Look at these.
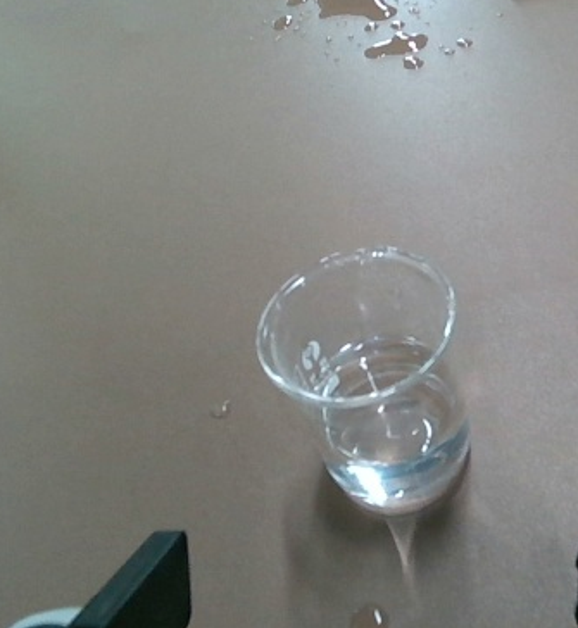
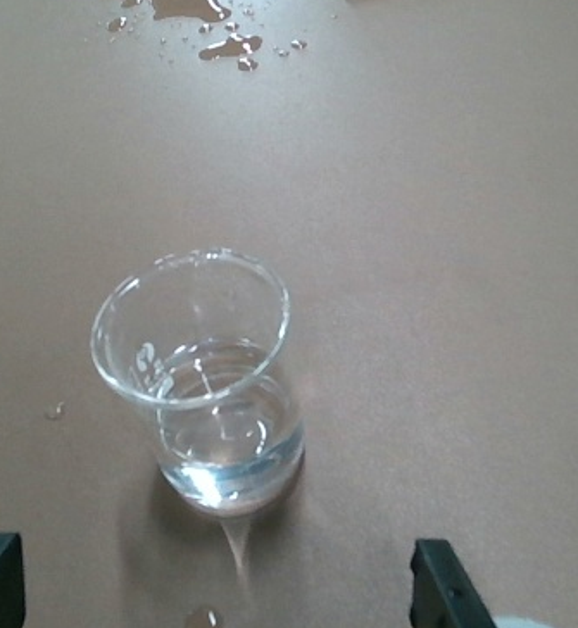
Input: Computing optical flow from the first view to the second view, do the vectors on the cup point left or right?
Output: Left.
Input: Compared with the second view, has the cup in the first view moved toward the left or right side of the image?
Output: Right.
